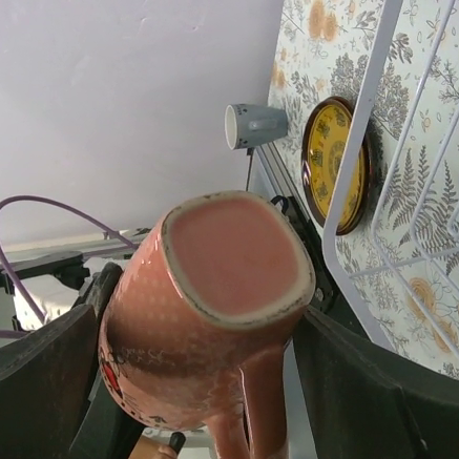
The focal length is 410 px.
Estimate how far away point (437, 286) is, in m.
0.363
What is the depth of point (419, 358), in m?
0.400
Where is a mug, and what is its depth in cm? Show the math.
Location: (252, 125)
Edge pixels: (225, 127), (287, 127)
Size in the image = 287 − 225 = 62 px
Physical size ≈ 9.9 cm
Distance = focal length × physical size / size in the image = 410 × 9.9 / 62 = 65.5 cm
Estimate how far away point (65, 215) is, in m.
0.916
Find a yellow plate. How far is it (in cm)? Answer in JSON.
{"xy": [327, 130], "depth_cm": 49.7}
